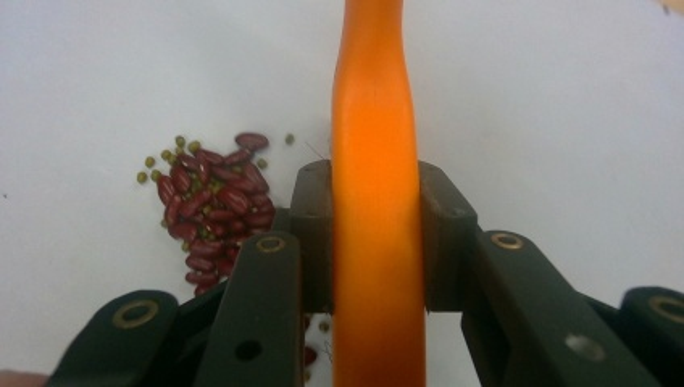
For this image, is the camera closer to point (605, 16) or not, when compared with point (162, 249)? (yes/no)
no
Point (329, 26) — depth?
From the look of it, point (329, 26) is 189mm from the camera.
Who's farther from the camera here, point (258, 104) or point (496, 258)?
Of point (258, 104) and point (496, 258), the more distant from the viewpoint is point (258, 104).
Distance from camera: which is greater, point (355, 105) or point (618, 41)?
Looking at point (355, 105) and point (618, 41), the one further back is point (618, 41).
